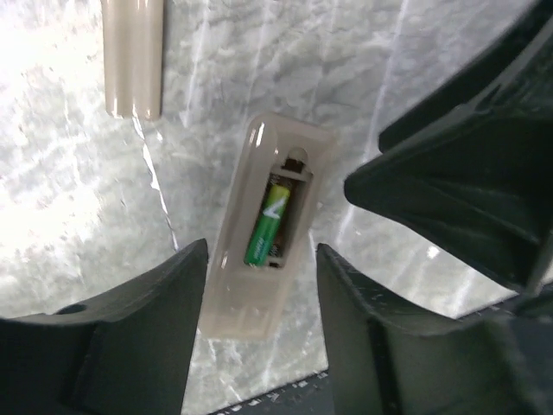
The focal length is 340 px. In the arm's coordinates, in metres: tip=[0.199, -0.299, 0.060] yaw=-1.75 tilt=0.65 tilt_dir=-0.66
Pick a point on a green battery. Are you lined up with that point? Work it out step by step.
Green battery: at (260, 245)
Where the gripper would land if it went straight down: (246, 228)
Offset right in the image ≈ 0.006 m
Offset up in the image ≈ -0.008 m
Image right, in the arm's axes = (cos(yaw), sin(yaw)) = (cos(-1.75), sin(-1.75)) = (-0.178, -0.984)
Image up, in the arm's axes = (-sin(yaw), cos(yaw)) = (0.984, -0.178)
Move = offset right × image right + offset up × image up = 0.006 × (-0.178, -0.984) + (-0.008) × (0.984, -0.178) = (-0.009, -0.004) m
Target = tip + move = (0.199, -0.299) + (-0.009, -0.004) = (0.190, -0.303) m
Length of the move = √((-0.009)² + (-0.004)²) = 0.010 m
Lined up (within 0.02 m)? 0.010 < 0.02, so yes
